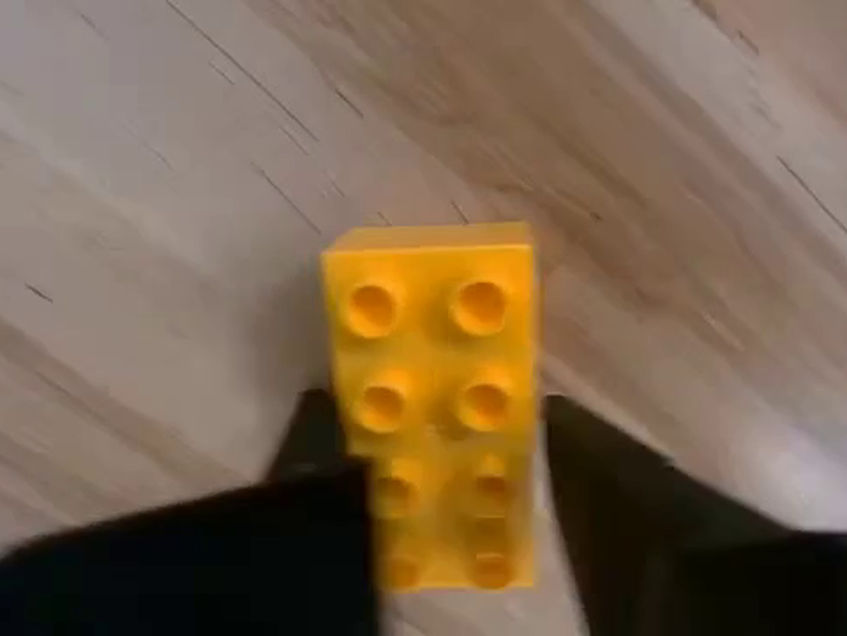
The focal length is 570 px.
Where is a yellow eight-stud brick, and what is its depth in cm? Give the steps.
Pixel: (433, 382)
Opposite edges: (340, 412), (539, 404)
Size in the image = sqrt((539 - 340)^2 + (412 - 404)^2) = 199 px
True size ≈ 3.0 cm
Depth = focal length * true size / size in the image = 570 * 3.0 / 199 = 8.6 cm
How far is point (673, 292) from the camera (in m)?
0.107
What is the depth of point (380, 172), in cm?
10.2
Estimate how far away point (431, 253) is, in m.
0.082
